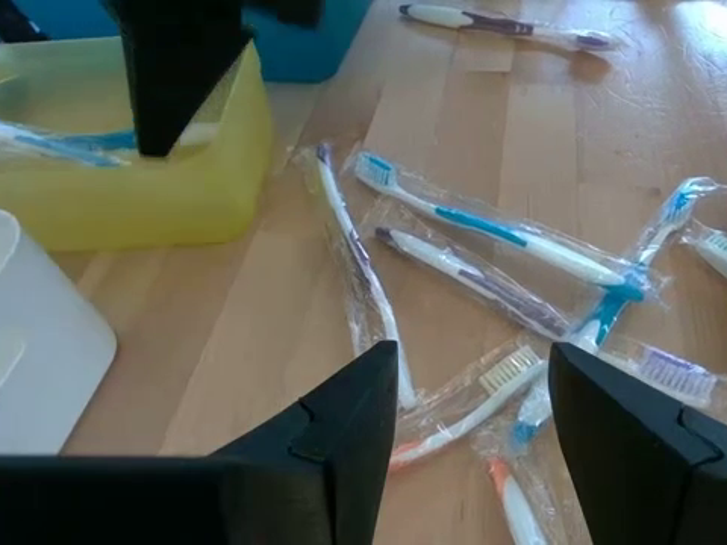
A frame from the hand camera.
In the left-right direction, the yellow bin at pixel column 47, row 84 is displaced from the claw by 28.1 centimeters left.
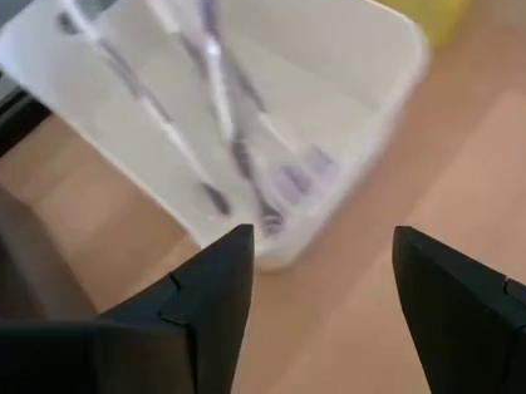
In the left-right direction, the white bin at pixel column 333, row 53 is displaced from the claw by 1.8 centimeters right.
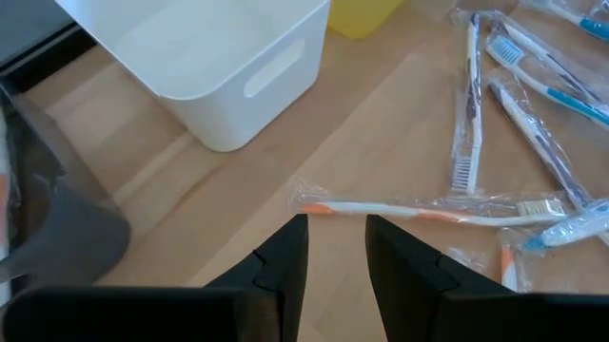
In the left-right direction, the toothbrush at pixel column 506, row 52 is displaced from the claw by 16.7 centimeters right.
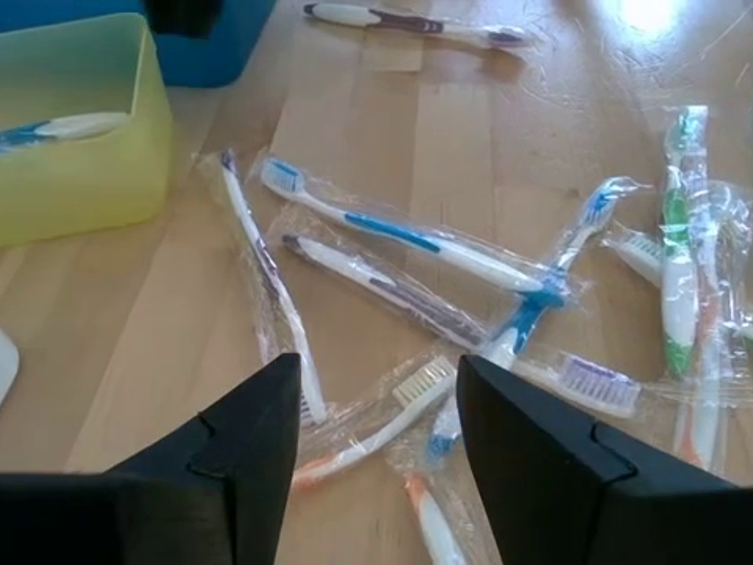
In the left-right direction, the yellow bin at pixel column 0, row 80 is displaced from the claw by 23.0 centimeters left.
